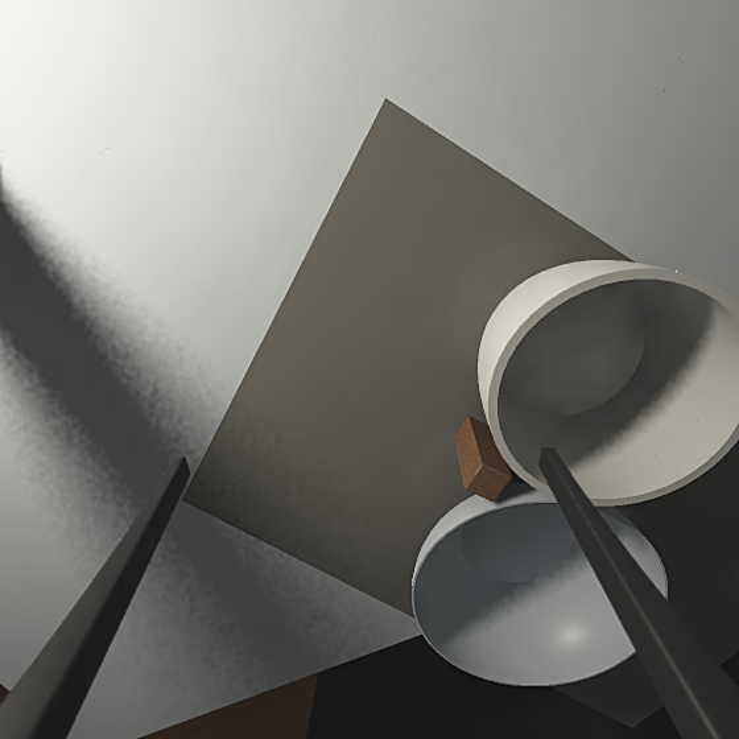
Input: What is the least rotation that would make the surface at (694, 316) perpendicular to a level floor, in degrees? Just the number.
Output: 4
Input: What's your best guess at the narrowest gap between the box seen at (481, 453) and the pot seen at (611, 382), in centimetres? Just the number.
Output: 1.0
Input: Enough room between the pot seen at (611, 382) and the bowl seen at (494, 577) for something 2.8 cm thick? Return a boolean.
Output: false
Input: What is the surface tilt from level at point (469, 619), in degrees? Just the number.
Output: 53
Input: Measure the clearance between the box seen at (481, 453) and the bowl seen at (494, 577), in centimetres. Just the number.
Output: 0.4
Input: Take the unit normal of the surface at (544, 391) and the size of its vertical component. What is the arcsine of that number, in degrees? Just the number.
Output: 90
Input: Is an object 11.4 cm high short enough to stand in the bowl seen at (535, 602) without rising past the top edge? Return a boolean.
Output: false
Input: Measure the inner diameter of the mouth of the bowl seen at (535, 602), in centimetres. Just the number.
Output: 15.2
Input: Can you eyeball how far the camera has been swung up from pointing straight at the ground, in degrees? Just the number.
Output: 21
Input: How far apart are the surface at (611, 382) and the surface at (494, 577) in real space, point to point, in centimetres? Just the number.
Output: 17.5
